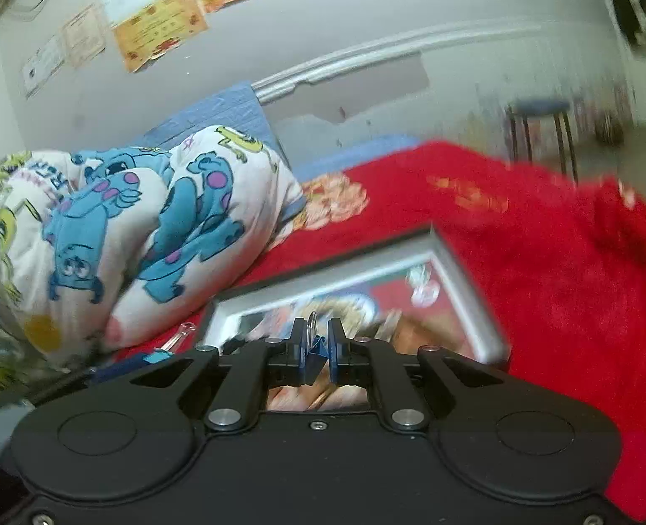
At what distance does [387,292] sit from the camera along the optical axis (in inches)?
14.36

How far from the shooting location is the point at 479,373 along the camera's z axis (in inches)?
2.87

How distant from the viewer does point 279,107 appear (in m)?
1.15

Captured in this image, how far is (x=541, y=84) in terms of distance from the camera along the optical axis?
1229 millimetres

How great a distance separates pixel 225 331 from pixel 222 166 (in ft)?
0.94

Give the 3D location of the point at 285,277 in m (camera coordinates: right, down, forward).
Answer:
(-0.052, 0.021, 0.429)

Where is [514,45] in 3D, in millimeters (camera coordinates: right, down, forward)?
(1027, -1137, 1119)

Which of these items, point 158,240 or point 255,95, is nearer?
point 158,240

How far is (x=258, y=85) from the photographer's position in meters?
1.09

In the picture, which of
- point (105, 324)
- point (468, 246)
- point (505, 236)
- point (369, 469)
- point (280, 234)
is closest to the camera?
point (369, 469)

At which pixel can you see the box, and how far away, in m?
[466, 288], 0.291 m

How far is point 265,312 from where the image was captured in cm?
42.3

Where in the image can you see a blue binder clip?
(315,351)

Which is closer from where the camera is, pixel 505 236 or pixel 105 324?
pixel 505 236

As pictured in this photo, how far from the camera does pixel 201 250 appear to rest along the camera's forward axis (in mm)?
486

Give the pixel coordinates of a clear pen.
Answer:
(179, 336)

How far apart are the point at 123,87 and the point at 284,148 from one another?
0.78 metres

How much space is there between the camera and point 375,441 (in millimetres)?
51

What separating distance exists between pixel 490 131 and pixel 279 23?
1113mm

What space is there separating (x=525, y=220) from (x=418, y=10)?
128.3 centimetres
